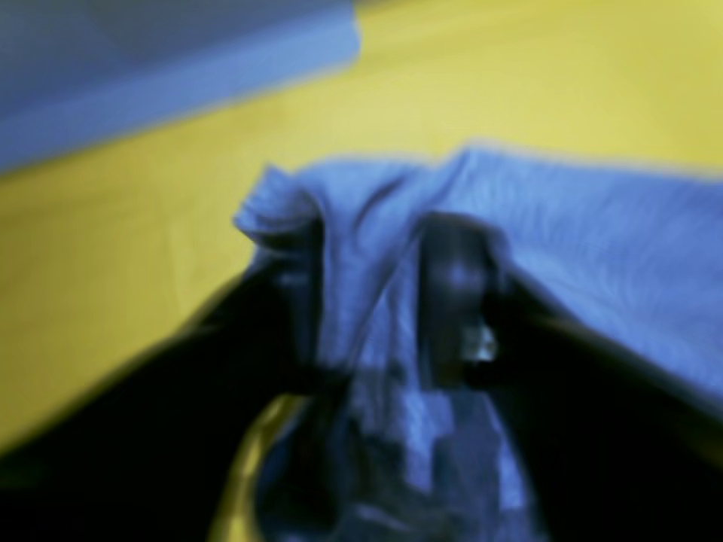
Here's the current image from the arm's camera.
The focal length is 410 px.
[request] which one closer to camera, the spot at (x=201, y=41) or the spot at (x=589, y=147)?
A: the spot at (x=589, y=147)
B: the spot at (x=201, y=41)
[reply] A: the spot at (x=589, y=147)
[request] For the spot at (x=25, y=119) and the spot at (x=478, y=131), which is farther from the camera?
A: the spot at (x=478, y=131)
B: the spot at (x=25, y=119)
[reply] B: the spot at (x=25, y=119)
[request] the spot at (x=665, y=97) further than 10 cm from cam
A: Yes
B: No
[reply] A: Yes
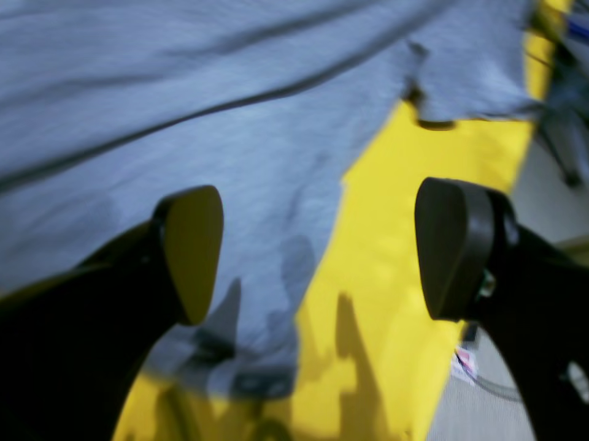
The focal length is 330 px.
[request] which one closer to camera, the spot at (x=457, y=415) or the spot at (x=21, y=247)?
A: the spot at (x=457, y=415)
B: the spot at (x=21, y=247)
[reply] B: the spot at (x=21, y=247)
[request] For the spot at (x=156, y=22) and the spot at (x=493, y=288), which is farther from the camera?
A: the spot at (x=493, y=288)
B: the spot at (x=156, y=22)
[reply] B: the spot at (x=156, y=22)
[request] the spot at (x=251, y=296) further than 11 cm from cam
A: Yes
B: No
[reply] A: Yes
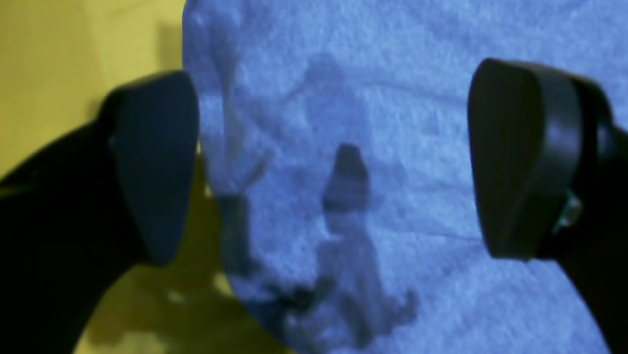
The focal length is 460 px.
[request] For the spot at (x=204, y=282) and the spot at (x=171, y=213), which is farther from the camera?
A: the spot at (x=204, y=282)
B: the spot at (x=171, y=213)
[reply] A: the spot at (x=204, y=282)
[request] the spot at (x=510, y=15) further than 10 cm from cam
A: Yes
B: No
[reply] A: Yes
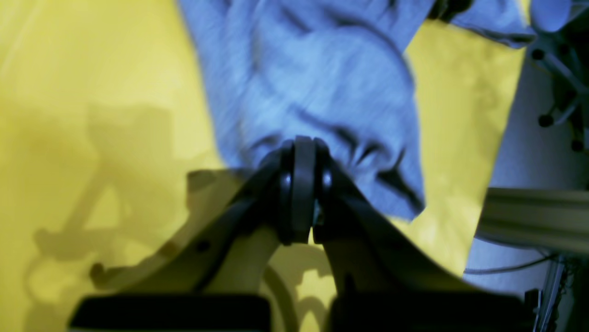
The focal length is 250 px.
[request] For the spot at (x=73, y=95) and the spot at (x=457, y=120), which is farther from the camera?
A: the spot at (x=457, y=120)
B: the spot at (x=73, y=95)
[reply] A: the spot at (x=457, y=120)
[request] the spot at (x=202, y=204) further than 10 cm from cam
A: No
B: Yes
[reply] B: Yes
